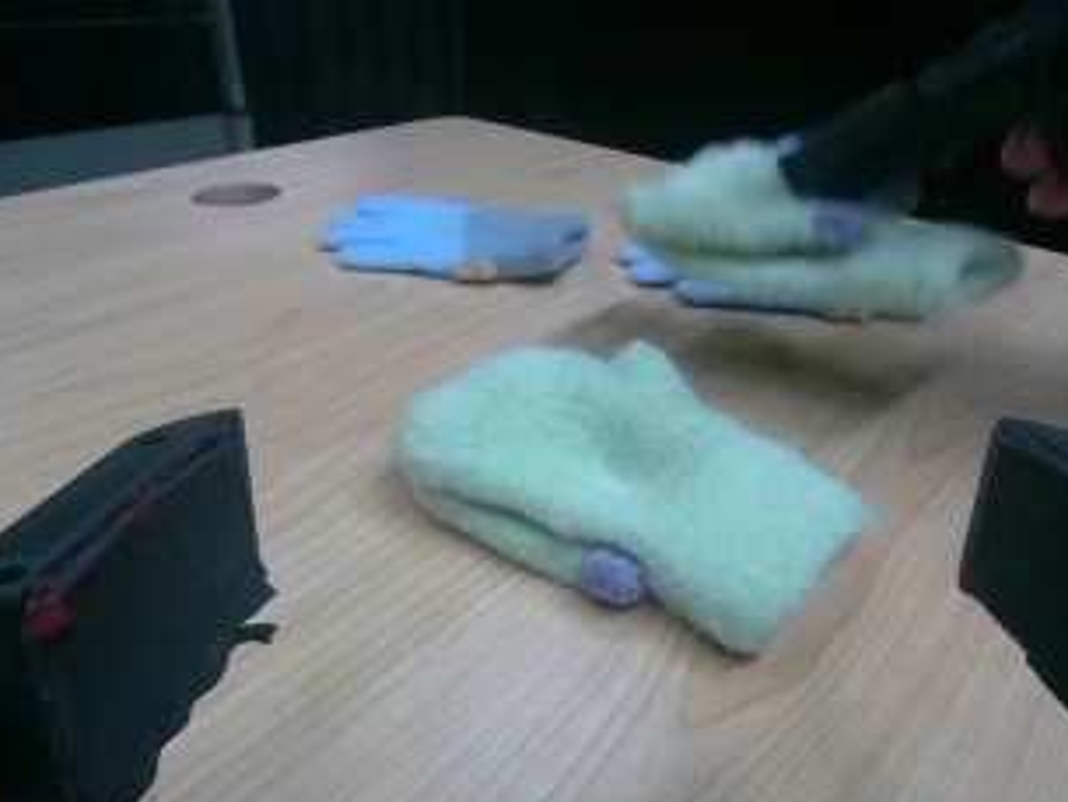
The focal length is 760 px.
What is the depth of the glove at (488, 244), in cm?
38.3
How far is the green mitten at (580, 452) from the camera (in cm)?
19.1
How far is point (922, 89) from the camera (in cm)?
20.4
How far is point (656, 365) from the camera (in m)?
0.225
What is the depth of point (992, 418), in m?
0.255
